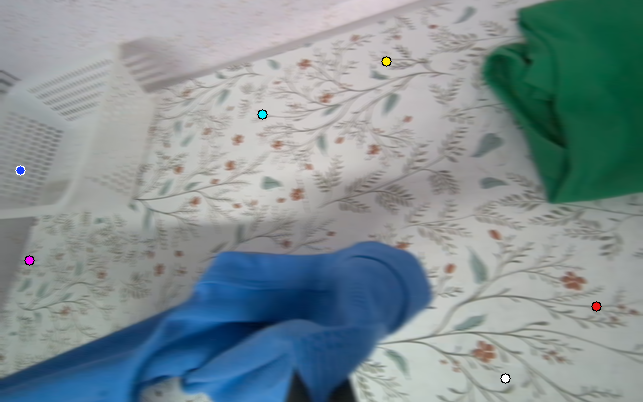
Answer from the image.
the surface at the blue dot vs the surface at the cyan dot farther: surface at the blue dot
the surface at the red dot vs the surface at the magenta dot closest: surface at the red dot
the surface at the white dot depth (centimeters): 22.0
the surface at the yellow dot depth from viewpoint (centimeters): 35.8
